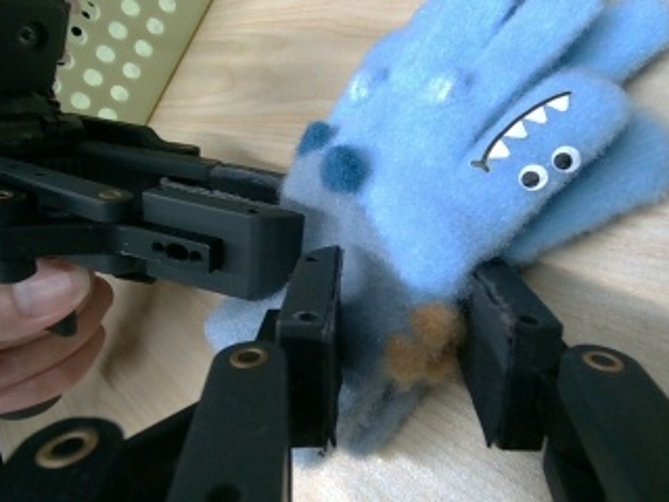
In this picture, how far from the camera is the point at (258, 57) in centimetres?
About 22.5 cm.
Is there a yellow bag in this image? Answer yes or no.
No.
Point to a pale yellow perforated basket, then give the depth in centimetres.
(122, 42), 26.1 cm
